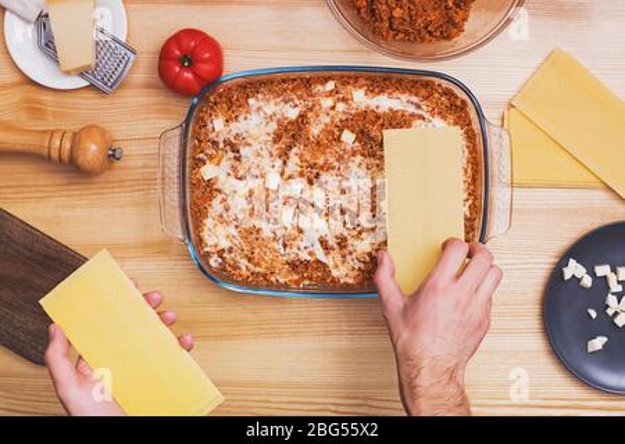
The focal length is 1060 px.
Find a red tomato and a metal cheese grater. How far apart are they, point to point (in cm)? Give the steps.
Red tomato: at (190, 61), depth ≈ 117.6 cm
Metal cheese grater: at (104, 56), depth ≈ 120.9 cm
Gap across the image ≈ 10.3 cm
Depth gap = 120.9 − 117.6 = 3.3 cm
Distance = √(gap across the image² + depth gap²) = √(10.3² + 3.3²) = 10.8 cm
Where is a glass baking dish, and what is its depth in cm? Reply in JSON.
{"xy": [184, 192], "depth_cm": 117.8}
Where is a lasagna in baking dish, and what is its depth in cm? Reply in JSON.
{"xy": [310, 174], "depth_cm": 115.9}
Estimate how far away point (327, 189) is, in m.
1.158
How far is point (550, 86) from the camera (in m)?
1.205
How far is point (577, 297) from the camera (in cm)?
120.7
